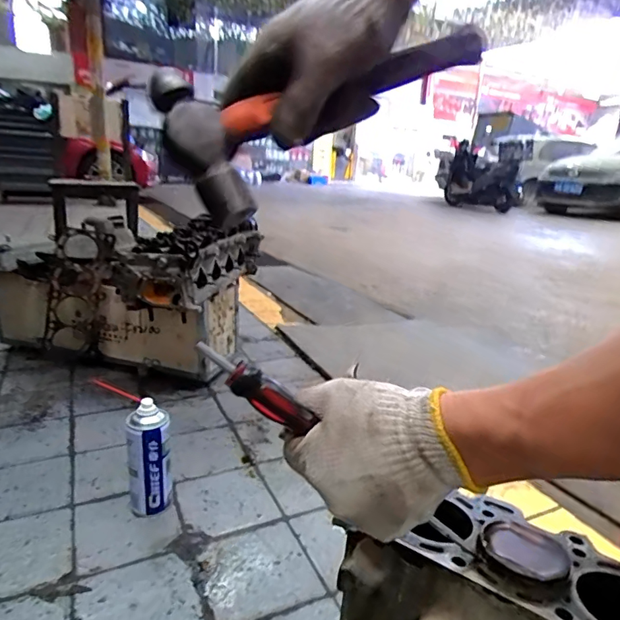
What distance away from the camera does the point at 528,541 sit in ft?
1.279

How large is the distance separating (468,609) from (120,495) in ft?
2.027

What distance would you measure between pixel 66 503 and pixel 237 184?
70.1 cm

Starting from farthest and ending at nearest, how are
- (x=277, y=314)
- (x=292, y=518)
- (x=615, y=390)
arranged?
(x=277, y=314), (x=292, y=518), (x=615, y=390)

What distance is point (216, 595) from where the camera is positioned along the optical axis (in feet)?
2.033

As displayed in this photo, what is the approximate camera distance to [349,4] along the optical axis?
0.325 metres

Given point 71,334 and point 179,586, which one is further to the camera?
point 71,334

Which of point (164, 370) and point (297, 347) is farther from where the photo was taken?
point (297, 347)

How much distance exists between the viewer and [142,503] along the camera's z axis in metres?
0.734

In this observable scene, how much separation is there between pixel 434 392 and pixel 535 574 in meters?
0.175

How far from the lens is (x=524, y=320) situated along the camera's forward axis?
2039 millimetres

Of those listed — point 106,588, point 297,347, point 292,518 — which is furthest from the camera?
point 297,347

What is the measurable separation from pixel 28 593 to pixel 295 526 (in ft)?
1.212

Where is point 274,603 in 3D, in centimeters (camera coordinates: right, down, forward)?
(-4.7, 38.2, 61.4)

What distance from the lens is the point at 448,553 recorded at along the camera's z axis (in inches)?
15.04

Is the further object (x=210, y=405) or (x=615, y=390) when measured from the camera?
(x=210, y=405)

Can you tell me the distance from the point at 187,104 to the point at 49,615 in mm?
623

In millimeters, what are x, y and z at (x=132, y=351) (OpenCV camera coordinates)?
(-457, 108, 1219)

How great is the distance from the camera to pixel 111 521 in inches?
29.16

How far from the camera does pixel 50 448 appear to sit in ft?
2.999

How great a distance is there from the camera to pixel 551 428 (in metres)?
0.238

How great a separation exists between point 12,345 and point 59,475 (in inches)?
29.99

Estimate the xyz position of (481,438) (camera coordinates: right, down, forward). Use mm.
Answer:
(97, 73, 267)
